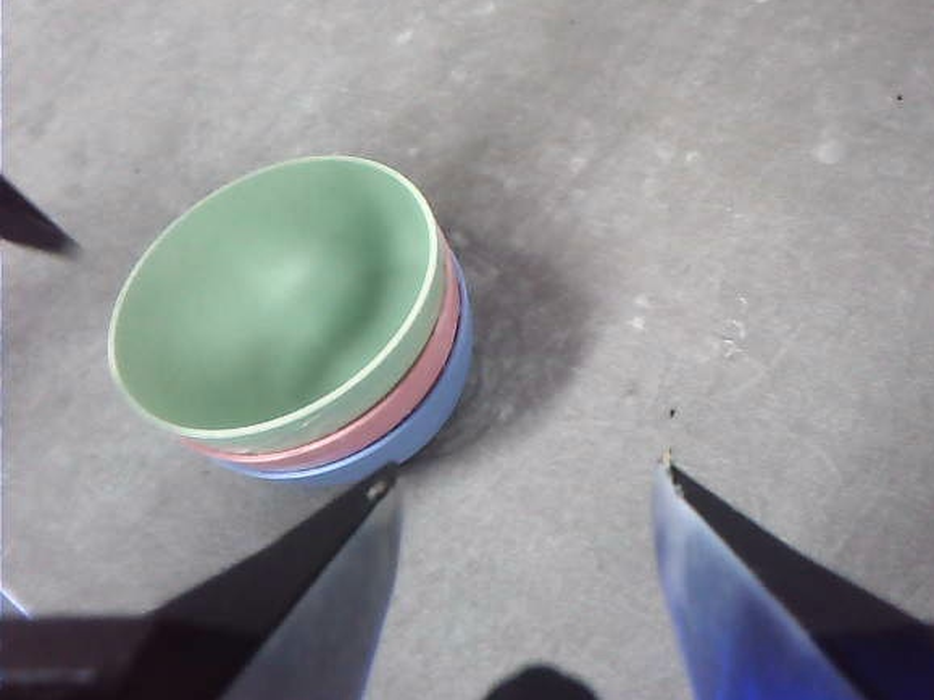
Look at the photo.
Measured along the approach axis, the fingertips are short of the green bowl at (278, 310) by 28 centimeters.
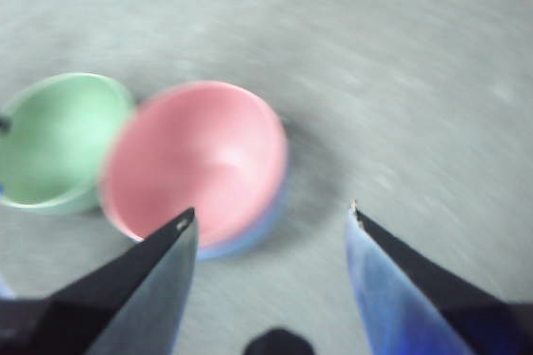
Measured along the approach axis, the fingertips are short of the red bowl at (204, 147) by 29 centimeters.
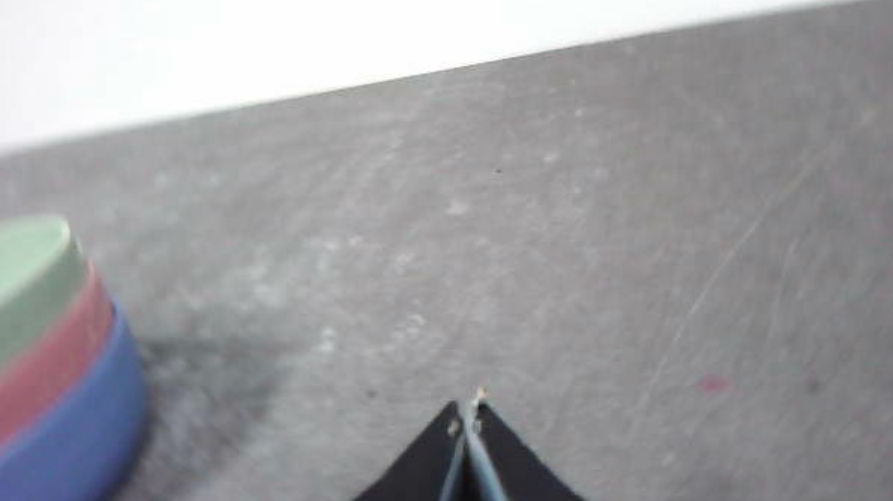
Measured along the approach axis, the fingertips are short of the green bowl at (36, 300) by 14 centimeters.
